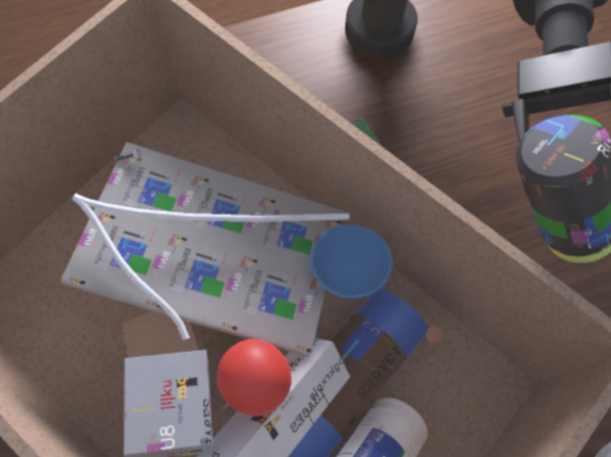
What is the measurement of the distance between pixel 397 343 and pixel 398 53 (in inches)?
16.88

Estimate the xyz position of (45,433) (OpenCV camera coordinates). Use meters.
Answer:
(-0.232, 0.183, 0.561)

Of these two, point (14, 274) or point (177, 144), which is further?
point (177, 144)

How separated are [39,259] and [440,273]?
1.576 ft

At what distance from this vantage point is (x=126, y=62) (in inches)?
28.09

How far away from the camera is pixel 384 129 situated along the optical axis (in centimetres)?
85.2

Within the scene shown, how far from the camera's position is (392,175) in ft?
1.963

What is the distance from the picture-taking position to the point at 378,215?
0.691 metres

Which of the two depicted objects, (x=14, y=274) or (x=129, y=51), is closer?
(x=129, y=51)

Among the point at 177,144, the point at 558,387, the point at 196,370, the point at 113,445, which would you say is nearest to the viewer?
the point at 196,370

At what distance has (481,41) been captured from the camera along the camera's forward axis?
2.975 feet

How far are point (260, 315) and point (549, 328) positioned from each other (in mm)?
279

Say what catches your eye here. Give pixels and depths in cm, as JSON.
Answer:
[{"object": "box", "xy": [167, 406], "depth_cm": 54.3}, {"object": "book", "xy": [207, 257], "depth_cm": 62.6}, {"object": "jar", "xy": [572, 186], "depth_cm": 50.5}, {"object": "bowl", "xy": [351, 260], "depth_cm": 65.2}]

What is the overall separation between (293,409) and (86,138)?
16.01 inches

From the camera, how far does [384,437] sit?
62.8 centimetres

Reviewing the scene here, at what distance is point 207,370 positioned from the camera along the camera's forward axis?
22.17 inches

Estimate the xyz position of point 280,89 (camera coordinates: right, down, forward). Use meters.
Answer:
(-0.025, -0.139, 0.628)

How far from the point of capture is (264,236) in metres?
0.651
